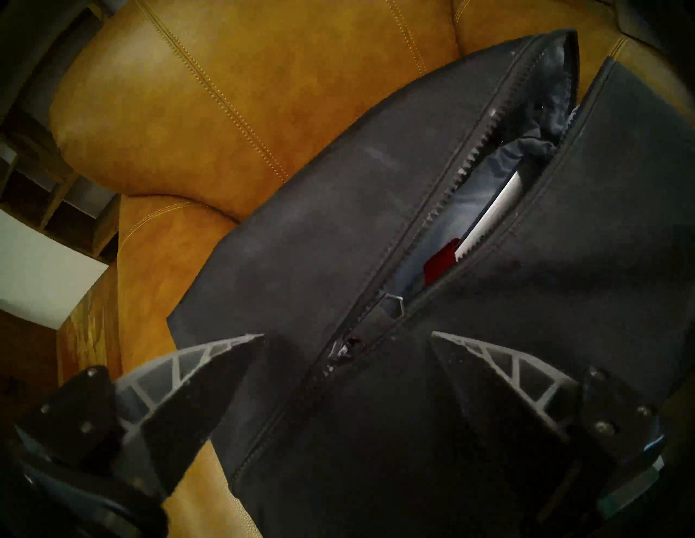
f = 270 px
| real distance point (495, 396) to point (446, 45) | 538 millimetres. |
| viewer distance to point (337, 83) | 357 millimetres. |
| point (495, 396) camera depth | 70 millimetres. |
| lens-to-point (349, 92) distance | 368 millimetres. |
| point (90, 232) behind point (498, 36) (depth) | 797 millimetres. |
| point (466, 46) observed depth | 406 millimetres. |
